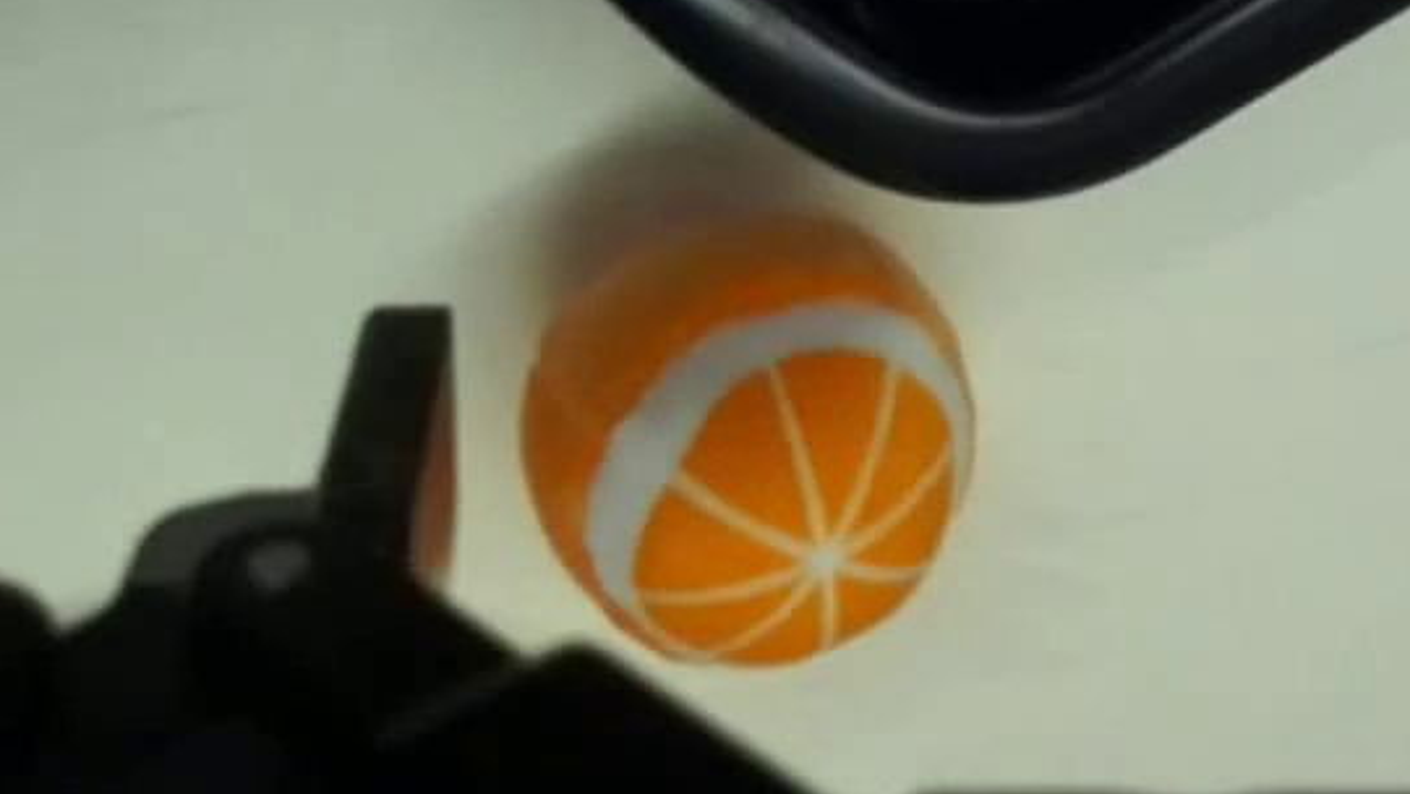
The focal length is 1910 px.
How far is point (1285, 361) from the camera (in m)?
0.264
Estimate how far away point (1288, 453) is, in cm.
26.9
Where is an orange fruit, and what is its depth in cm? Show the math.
Pixel: (750, 411)
Endpoints: (537, 503), (966, 388)
Size in the image = √((966 − 537)² + (503 − 388)²) = 444 px
Real size ≈ 5.2 cm
Depth = focal length × real size / size in the image = 1910 × 5.2 / 444 = 22.4 cm
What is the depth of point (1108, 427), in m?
0.266
